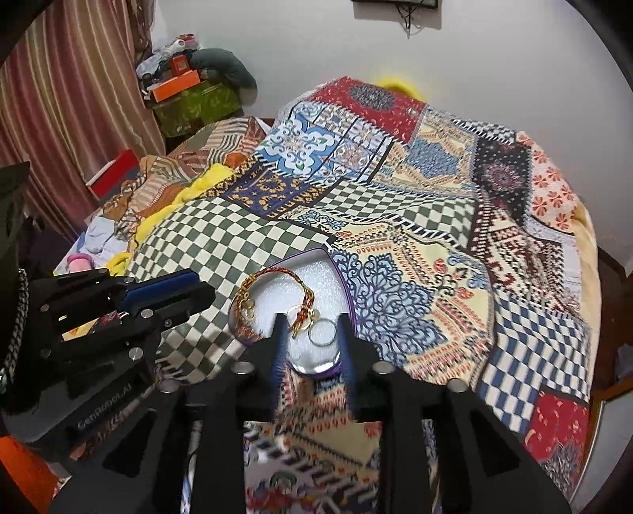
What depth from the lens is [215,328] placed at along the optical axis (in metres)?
0.21

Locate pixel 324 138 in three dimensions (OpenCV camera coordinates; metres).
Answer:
(0.029, -0.227, 0.413)

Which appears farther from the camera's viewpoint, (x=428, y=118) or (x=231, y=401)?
(x=428, y=118)

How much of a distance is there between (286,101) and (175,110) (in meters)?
0.70

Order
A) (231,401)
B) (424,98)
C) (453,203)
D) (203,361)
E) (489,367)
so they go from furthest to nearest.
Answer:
(424,98) > (453,203) > (203,361) > (489,367) > (231,401)

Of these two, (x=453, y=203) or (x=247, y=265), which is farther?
(x=453, y=203)

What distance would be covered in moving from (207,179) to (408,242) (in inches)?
17.16

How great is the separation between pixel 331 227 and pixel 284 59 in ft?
4.56

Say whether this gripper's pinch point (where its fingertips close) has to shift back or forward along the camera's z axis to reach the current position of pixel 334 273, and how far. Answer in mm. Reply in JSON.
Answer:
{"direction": "forward", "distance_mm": 68}

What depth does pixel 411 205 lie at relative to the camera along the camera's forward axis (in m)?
0.29

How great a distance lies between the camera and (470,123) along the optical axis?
41.6 cm

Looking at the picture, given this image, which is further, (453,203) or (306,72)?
(306,72)

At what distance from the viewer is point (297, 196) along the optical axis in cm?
32.7

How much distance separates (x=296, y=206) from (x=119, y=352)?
0.861ft

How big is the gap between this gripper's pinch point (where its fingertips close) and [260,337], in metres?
0.06

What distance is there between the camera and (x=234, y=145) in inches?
32.42

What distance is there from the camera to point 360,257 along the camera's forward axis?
22.2 centimetres

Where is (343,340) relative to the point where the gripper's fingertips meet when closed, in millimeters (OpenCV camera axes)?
(14, -2, -27)

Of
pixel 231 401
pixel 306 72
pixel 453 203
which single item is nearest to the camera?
pixel 231 401

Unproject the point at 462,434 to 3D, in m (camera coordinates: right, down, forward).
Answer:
(0.043, 0.048, 0.044)

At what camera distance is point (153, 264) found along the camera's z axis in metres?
0.25

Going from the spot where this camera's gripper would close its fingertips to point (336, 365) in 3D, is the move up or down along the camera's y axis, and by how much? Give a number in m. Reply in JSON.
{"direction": "down", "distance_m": 0.034}

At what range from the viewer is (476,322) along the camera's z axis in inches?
6.26

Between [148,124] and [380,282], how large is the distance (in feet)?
5.97

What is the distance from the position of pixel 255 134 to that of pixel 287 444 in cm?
93.8

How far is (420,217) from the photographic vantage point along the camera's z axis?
0.845 ft

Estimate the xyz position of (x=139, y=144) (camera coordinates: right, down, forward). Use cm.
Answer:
(-118.5, -82.1, 125.8)
